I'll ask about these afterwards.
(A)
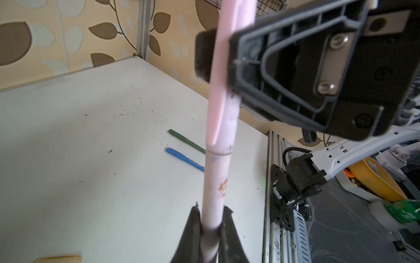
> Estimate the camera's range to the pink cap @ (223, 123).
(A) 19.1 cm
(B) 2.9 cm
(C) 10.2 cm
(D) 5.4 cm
(D) 5.4 cm
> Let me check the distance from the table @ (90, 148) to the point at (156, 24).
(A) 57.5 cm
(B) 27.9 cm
(A) 57.5 cm
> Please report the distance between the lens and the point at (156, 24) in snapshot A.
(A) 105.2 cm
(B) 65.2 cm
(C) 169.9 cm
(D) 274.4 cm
(B) 65.2 cm
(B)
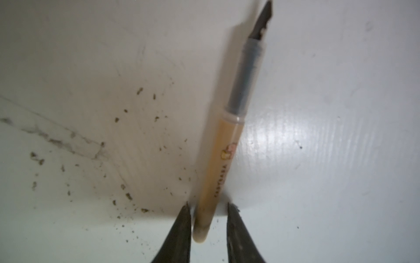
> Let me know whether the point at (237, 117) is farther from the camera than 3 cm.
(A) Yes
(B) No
(A) Yes
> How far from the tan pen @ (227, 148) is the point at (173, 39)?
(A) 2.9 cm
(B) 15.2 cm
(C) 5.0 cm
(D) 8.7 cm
(C) 5.0 cm
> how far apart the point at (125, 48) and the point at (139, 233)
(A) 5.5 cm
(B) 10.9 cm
(B) 10.9 cm
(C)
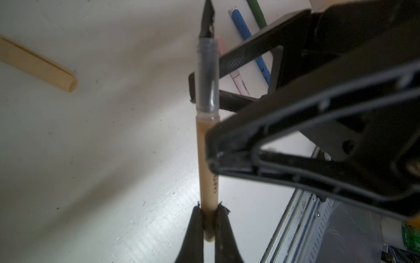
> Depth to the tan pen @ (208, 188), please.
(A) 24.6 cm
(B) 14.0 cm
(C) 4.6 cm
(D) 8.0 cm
(D) 8.0 cm
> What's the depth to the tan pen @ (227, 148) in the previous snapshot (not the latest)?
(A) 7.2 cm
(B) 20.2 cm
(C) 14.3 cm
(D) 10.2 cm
(A) 7.2 cm
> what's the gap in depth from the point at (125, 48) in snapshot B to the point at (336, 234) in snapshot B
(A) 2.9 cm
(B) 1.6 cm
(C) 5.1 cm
(C) 5.1 cm
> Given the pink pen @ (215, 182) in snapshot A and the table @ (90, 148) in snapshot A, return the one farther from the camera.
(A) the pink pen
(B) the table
(B) the table
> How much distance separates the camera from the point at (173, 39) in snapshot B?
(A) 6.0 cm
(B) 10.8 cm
(A) 6.0 cm
